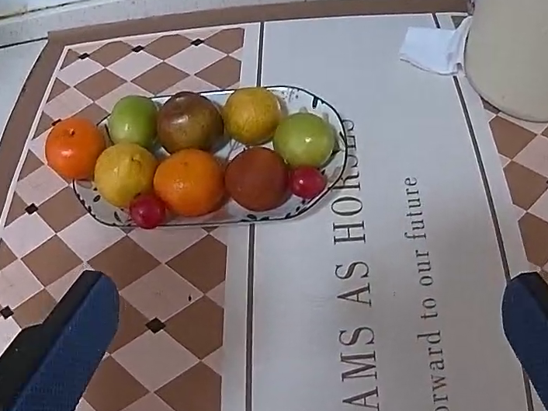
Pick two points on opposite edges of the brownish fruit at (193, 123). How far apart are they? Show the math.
Physical size ≈ 6.3 cm
Opposite edges: (157, 123), (223, 123)
Apparent size = 223 - 157 = 66 px
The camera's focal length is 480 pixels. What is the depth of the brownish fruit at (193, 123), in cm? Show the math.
Depth = focal length × physical size / apparent size = 480 × 6.3 / 66 = 45.8 cm
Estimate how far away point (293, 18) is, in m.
0.608
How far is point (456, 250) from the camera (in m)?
0.402
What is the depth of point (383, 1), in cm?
61.7
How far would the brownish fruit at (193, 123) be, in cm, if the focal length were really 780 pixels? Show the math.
Depth = focal length × physical size / apparent size = 780 × 6.3 / 66 = 74.5 cm
